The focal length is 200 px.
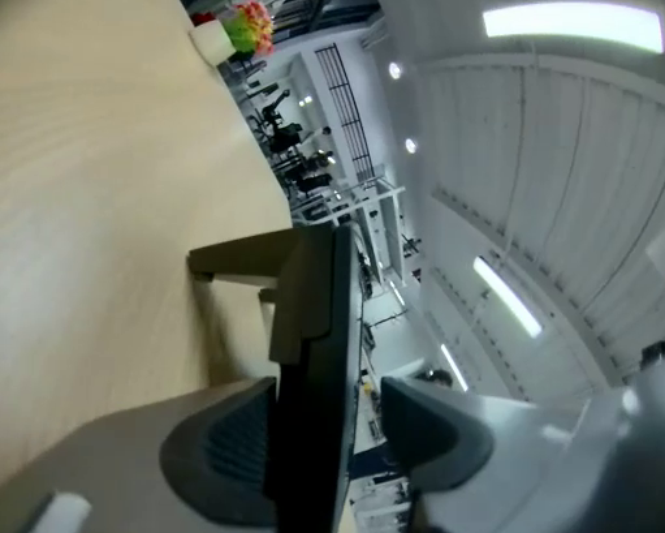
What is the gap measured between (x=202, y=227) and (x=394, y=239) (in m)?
3.009

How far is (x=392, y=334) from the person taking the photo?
4.610m

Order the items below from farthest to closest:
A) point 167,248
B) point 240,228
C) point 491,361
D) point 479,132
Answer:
point 491,361 > point 479,132 > point 240,228 > point 167,248

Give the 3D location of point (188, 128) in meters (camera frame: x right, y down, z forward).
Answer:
(-0.156, -0.157, 0.164)

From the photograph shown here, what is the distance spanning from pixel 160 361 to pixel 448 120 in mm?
3087

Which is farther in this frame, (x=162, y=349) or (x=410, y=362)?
(x=410, y=362)

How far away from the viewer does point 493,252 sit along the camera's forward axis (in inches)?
84.56

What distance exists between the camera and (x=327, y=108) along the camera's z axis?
538.8 cm

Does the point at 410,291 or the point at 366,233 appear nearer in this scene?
the point at 366,233

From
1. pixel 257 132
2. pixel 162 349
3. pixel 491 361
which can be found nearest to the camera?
pixel 162 349

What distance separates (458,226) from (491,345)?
2085mm

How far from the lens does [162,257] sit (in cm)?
8.9

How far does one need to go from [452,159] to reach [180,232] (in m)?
3.124

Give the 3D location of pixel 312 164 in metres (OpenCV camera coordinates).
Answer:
(-0.487, -2.640, 4.828)

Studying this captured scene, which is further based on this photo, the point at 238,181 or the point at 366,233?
the point at 366,233

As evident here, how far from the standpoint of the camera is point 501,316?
231.0 centimetres

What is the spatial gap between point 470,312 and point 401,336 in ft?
6.116

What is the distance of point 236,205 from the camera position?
23.0cm

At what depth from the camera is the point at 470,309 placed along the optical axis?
3.132 metres

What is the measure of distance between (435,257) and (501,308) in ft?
5.659

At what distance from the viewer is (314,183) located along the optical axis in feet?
13.905

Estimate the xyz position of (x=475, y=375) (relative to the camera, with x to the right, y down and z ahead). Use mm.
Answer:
(3070, 2244, 3265)

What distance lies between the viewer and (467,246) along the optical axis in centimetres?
269.2
